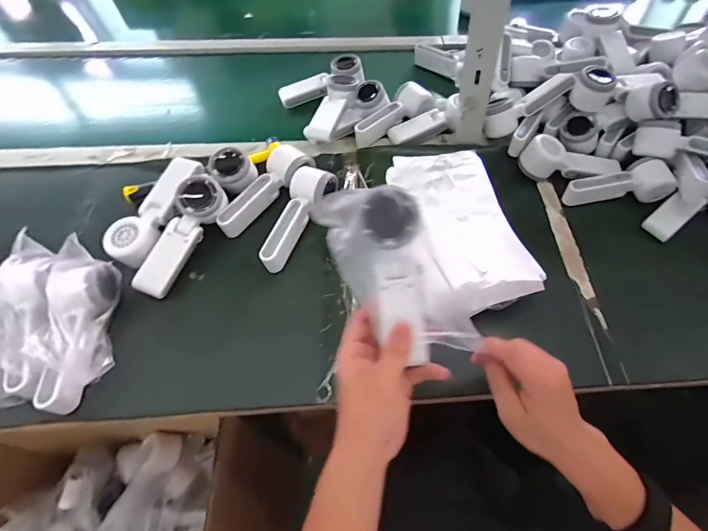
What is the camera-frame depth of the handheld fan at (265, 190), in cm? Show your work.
Edge pixels: (220, 229), (303, 152)
Actual size across the line of sight ≈ 17.1 cm
Size in pixels = √((303 - 220)² + (229 - 152)²) = 113 px
Focal length ≈ 400 px
Distance from the camera = focal length × actual size / size in pixels = 400 × 17.1 / 113 = 60.5 cm
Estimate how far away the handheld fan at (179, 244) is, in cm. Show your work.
Edge pixels: (213, 178), (138, 291)
Actual size across the line of sight ≈ 18.4 cm
Size in pixels = √((213 - 138)² + (291 - 178)²) = 136 px
Distance from the camera = focal length × actual size / size in pixels = 400 × 18.4 / 136 = 54.1 cm
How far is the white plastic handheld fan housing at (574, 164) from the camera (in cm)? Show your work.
Edge pixels: (532, 138), (620, 172)
Actual size across the line of sight ≈ 15.1 cm
Size in pixels = √((620 - 532)² + (172 - 138)²) = 94 px
Distance from the camera = focal length × actual size / size in pixels = 400 × 15.1 / 94 = 64.3 cm
